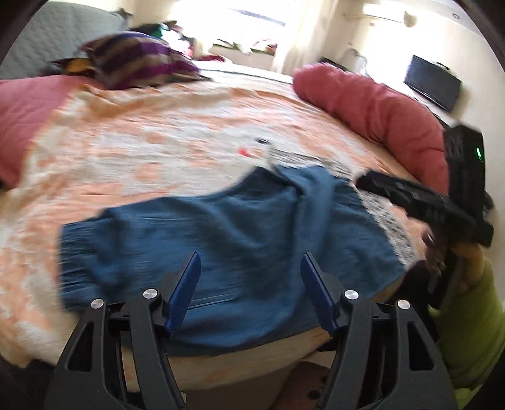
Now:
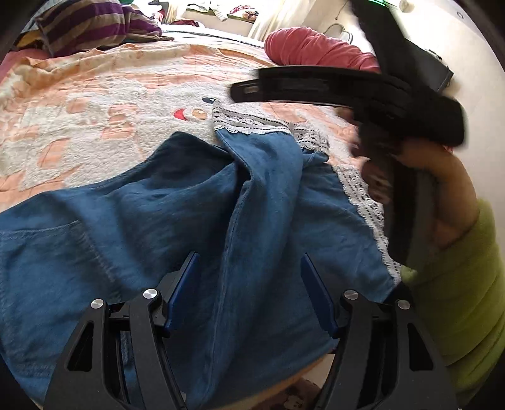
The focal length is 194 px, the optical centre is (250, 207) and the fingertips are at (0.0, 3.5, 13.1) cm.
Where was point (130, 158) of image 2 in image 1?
[221, 182]
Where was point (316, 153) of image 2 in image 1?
[342, 179]
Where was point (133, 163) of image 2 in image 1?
[225, 185]
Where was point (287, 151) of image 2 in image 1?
[323, 179]
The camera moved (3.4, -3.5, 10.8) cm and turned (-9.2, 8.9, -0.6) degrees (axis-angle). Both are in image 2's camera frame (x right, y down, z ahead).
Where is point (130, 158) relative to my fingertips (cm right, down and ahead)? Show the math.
Match in image 1: (221, 182)
Lens distortion: too large to triangulate
Estimated depth ≈ 17.3 cm
Right of the camera ≈ -12.7 cm
Down from the camera ≈ -5.2 cm
From the fingertips = (right, down, depth) - fingertips = (-12.7, -5.2, 17.3) - (0.0, 3.5, 13.1) = (-12.7, -8.7, 4.2) cm
Is that point where the fingertips would close? no
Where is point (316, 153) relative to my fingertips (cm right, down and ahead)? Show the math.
Match in image 1: (342, 179)
Lens distortion: small
Corrected for the turn = (342, 179) rotated by (9.2, -8.9, 0.6) degrees = (310, 150)
Shift in x = 310 - 316 = -6 px, too small to triangulate
Estimated depth ≈ 26.5 cm
Right of the camera ≈ 9.7 cm
Down from the camera ≈ -8.0 cm
From the fingertips = (right, down, depth) - fingertips = (9.7, -8.0, 26.5) - (0.0, 3.5, 13.1) = (9.7, -11.5, 13.4) cm
Is that point where the fingertips would close? no
